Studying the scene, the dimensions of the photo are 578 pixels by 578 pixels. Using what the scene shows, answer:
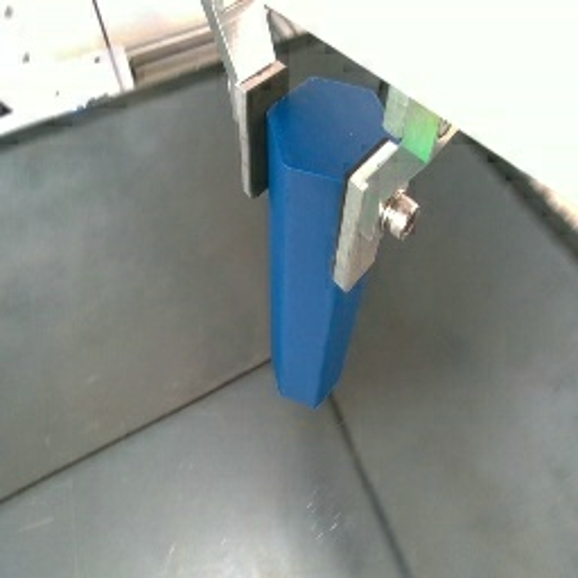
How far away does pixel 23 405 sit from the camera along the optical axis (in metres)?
0.31

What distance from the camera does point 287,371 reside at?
0.21 m

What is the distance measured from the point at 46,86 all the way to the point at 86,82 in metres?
0.19

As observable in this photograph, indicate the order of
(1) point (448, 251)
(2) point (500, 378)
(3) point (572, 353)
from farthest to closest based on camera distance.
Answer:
(1) point (448, 251) → (2) point (500, 378) → (3) point (572, 353)

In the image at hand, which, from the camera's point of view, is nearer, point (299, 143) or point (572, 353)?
point (299, 143)

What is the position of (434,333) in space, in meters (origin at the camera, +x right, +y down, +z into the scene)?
(0.124, 0.025, 0.287)

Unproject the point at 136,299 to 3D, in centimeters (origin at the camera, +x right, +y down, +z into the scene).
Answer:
(-13.2, 0.5, 32.0)

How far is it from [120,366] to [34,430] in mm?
83

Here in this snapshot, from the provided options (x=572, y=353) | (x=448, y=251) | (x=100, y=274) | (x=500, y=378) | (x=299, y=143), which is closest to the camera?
(x=299, y=143)

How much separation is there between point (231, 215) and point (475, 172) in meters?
0.21

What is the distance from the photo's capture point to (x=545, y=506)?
22.9 centimetres

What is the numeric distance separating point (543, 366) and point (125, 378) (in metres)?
0.34

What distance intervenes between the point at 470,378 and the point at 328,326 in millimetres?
157

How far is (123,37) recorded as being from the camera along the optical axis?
0.72 meters

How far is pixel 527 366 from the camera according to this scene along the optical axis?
0.24 meters

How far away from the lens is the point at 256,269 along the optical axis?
1.134ft

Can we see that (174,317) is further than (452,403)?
Yes

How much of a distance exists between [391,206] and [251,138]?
0.06 meters

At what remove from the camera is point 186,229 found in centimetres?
32.3

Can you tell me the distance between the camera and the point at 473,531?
252 mm

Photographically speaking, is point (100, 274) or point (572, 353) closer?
point (572, 353)

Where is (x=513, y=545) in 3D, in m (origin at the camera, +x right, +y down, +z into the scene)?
(0.156, 0.129, 0.237)

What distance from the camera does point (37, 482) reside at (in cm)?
32.1
